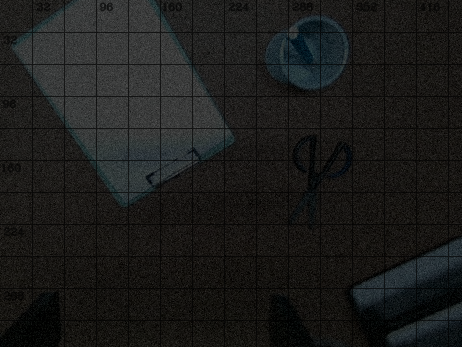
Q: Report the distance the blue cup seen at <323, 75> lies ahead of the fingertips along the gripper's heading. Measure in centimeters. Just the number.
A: 34.9
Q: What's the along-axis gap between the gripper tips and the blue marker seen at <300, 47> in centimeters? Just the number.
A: 33.1
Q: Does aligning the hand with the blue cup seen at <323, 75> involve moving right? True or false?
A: True.
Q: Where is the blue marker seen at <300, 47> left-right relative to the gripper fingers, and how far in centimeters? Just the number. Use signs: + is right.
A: 15.9
